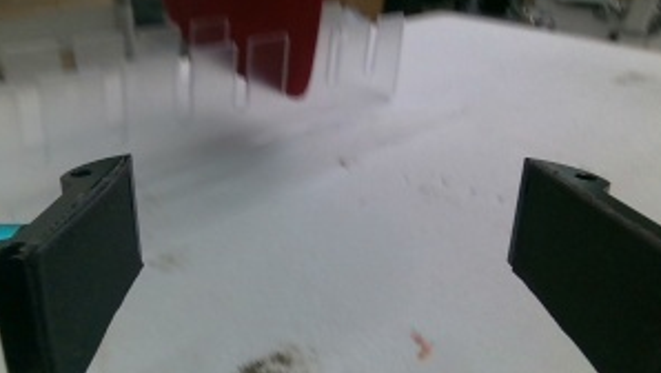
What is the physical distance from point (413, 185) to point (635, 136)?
0.191m

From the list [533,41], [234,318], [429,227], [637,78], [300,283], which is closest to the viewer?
[234,318]

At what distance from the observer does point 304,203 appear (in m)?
0.248

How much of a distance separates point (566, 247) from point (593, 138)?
0.298 meters

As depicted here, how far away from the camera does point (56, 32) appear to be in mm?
1639

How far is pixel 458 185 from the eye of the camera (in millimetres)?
277

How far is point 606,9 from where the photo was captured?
394.8 centimetres

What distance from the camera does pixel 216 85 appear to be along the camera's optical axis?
0.864 feet

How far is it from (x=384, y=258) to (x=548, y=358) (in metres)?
0.069

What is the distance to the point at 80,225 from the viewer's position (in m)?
0.071

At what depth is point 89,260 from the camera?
0.242ft

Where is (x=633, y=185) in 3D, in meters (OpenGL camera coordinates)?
(0.170, 0.001, -0.293)

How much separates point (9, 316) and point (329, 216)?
0.602 ft

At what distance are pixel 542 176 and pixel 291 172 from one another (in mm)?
188

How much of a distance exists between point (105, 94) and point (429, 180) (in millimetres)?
179

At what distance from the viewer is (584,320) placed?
0.287 ft

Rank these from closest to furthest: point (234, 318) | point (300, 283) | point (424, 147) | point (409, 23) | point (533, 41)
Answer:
point (234, 318) → point (300, 283) → point (424, 147) → point (533, 41) → point (409, 23)

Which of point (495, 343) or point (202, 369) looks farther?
point (495, 343)

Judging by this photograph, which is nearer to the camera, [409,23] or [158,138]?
[158,138]

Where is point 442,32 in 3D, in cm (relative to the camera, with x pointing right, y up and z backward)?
(14.6, 20.4, -64.2)

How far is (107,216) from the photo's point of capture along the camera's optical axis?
80 mm

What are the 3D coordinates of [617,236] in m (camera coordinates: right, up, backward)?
(0.044, -0.007, -0.079)

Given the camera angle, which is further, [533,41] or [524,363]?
[533,41]
